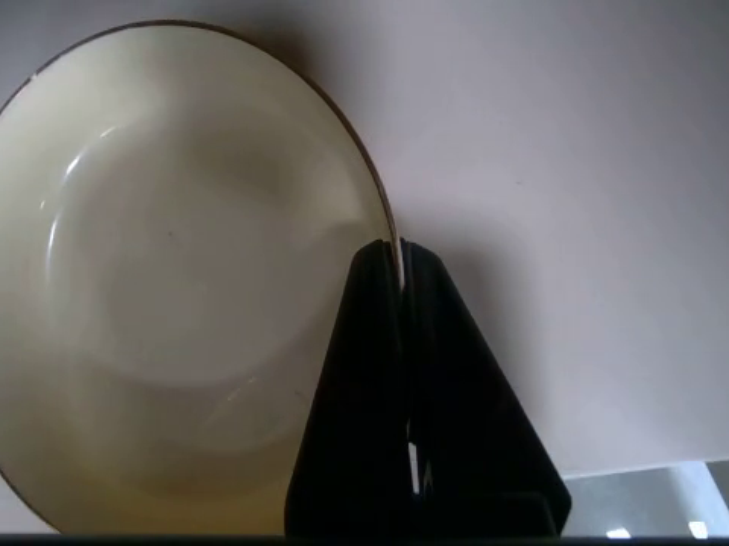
- camera range to the surface at (696,358): 5.6 inches.
- range the surface at (353,28) to the surface at (52,276): 5.6 inches.
- the surface at (353,28) depth: 7.2 inches.
- 3D distance between the surface at (292,109) and the surface at (696,358): 5.6 inches.
- camera range to the surface at (542,346): 6.1 inches.
- farther from viewpoint the surface at (647,395) vs the surface at (52,276): The surface at (52,276).
- the surface at (292,109) distance to camera: 6.1 inches.
